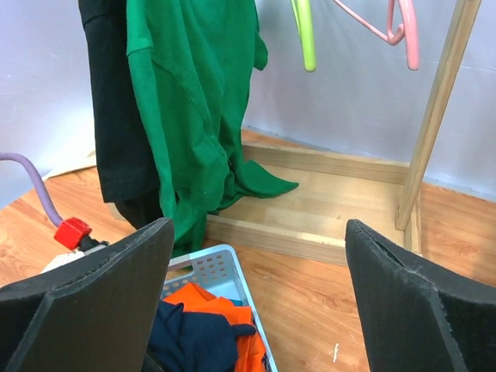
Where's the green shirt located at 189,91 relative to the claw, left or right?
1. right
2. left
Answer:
2.
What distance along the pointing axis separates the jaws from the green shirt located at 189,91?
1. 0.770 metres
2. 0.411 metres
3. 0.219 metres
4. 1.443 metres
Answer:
3.
